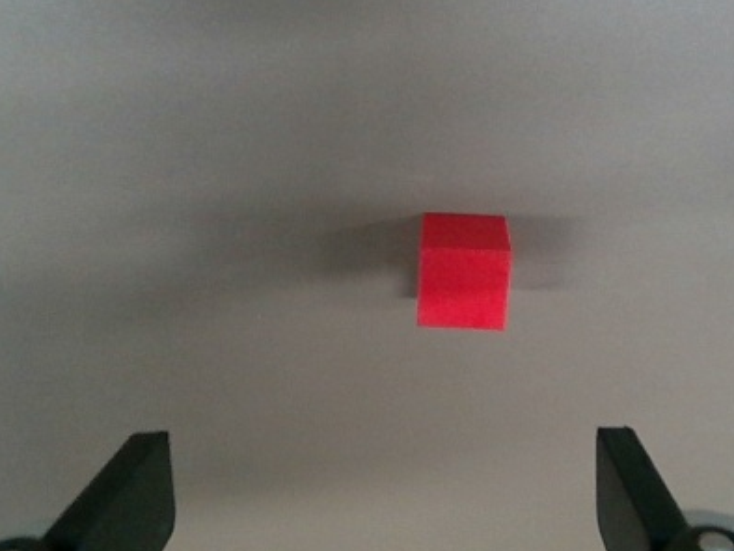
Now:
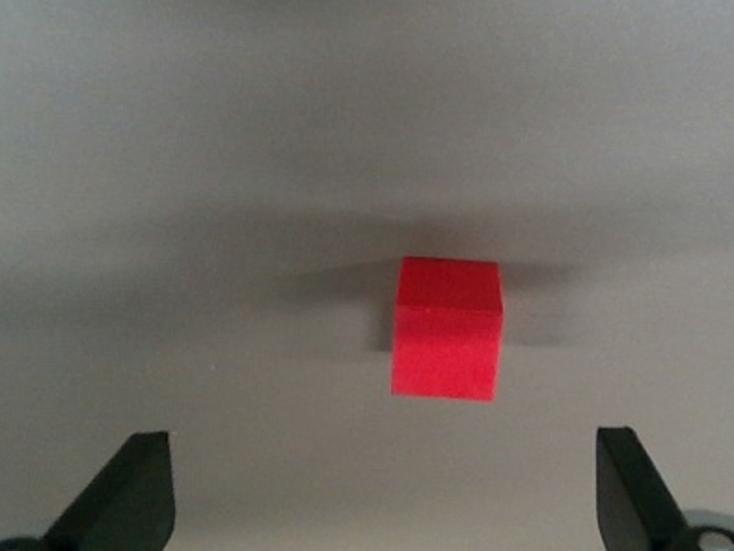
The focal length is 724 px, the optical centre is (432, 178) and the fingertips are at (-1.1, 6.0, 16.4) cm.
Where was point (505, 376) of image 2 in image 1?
[516, 313]
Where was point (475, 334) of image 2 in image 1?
[488, 272]
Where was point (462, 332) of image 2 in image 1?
[476, 271]
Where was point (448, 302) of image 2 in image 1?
[462, 246]
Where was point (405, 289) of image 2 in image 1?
[424, 237]
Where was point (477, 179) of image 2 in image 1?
[485, 153]
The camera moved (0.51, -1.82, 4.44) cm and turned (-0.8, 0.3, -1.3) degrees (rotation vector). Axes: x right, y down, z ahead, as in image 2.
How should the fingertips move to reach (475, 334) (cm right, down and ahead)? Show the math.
Same point in image 1: (488, 272)
Lens distortion: small
With the camera's turn undone = (488, 272) rotated by (0.8, -0.3, 1.3) degrees = (482, 263)
Parallax in y = 263 - 334 = -71 px
Pixels from centre = 263 - 178 = 85 px
Depth = (focal length · move down - pixels from centre · move ahead) / parallax = (724 · (-1.82) - 85 · 4.44) / (-71) = (-1317.68 - 377.4) / (-71) = -1695.08 / (-71) = 23.9 cm
Right of the camera = (x - centre x) · depth / focal length = (475 - 432) · 23.9 / 724 = 1.4 cm
Down from the camera = (y - centre y) · depth / focal length = (334 - 178) · 23.9 / 724 = 5.1 cm
Offset = (right, down, depth) - fingertips = (1.4, 5.1, 23.9) - (-1.1, 6.0, 16.4) = (2.5, -0.9, 7.5) cm
Between the fingers? no
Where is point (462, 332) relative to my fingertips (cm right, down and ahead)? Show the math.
Same point in image 1: (476, 271)
Lens distortion: small
With the camera's turn undone = (476, 271) rotated by (0.8, -0.3, 1.3) degrees = (470, 262)
Parallax in y = 262 - 332 = -70 px
Pixels from centre = 262 - 178 = 84 px
Depth = (focal length · move down - pixels from centre · move ahead) / parallax = (724 · (-1.82) - 84 · 4.44) / (-70) = (-1317.68 - 372.96) / (-70) = -1690.64 / (-70) = 24.2 cm
Right of the camera = (x - centre x) · depth / focal length = (462 - 432) · 24.2 / 724 = 1.0 cm
Down from the camera = (y - centre y) · depth / focal length = (332 - 178) · 24.2 / 724 = 5.1 cm
Offset = (right, down, depth) - fingertips = (1.0, 5.1, 24.2) - (-1.1, 6.0, 16.4) = (2.1, -0.9, 7.8) cm
Between the fingers? no
